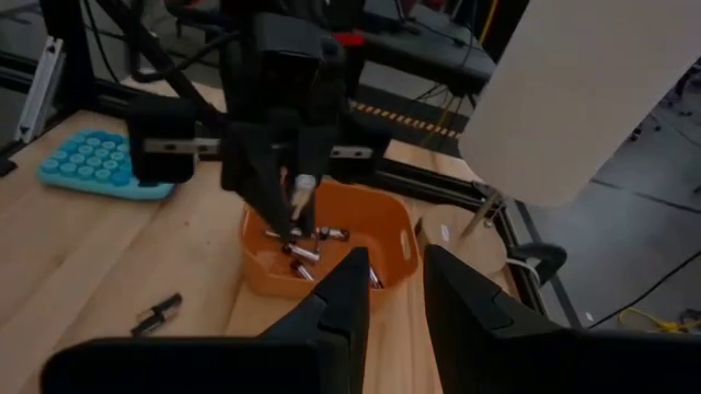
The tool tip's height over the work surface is 11.4in.
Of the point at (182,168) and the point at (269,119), the point at (269,119) is higher.
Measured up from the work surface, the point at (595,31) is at 13.3in.
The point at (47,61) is 3.1in above the work surface.
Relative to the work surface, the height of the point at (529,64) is 11.4in.
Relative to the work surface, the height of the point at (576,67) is 12.1in.
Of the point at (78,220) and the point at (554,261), the point at (78,220) is lower.
